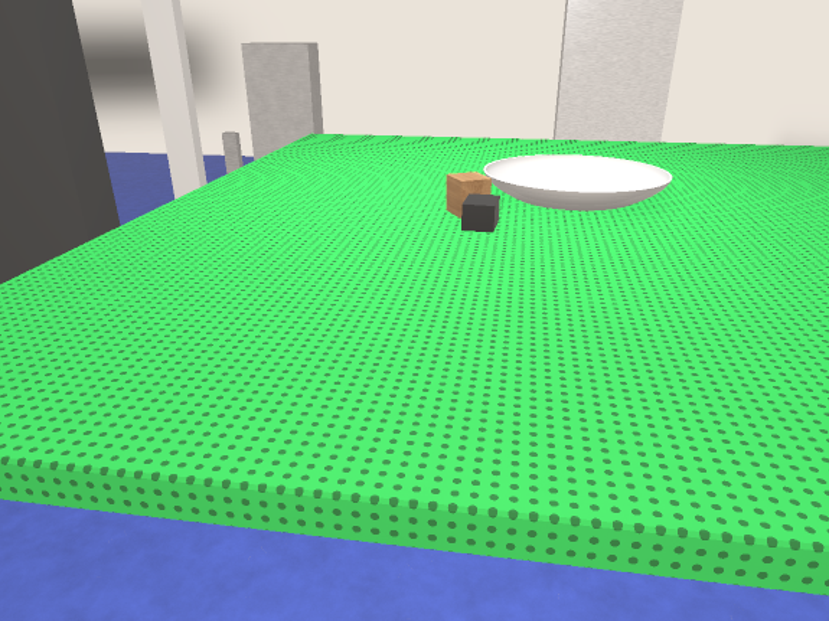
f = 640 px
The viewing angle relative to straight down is 66 deg.
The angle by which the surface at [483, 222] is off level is 90 deg.
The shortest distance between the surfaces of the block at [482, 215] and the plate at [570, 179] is 0.05 m.
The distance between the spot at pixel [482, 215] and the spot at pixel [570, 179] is 0.29 m.
